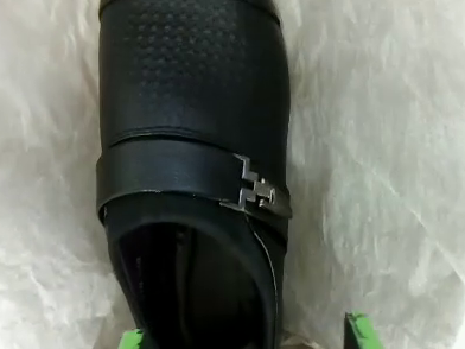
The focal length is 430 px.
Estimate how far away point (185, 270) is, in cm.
20.1
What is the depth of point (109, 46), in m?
0.183
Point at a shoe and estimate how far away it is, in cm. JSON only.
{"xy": [191, 138], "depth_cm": 17.3}
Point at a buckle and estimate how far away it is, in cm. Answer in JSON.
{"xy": [256, 188], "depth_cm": 18.0}
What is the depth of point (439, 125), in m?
0.135
